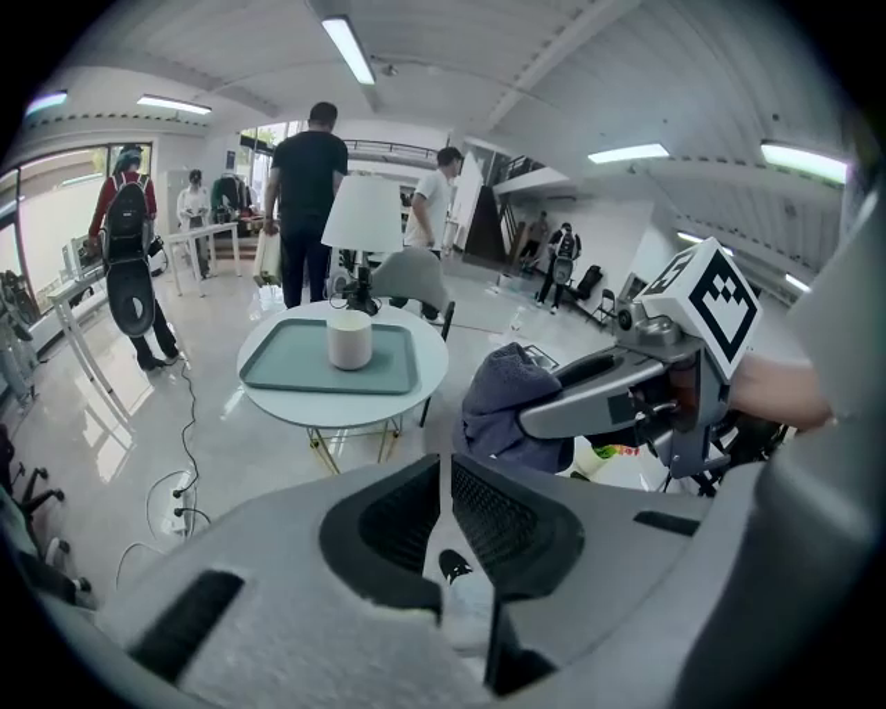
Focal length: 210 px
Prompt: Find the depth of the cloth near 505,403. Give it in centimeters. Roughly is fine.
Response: 15 cm

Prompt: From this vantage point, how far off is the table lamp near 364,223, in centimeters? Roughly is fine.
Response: 40 cm

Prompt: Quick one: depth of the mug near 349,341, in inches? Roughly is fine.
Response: 14 in

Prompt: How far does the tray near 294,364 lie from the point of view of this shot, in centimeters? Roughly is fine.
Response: 36 cm

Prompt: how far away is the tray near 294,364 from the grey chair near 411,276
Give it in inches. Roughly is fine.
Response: 31 in

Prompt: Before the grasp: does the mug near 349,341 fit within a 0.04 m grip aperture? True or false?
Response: False

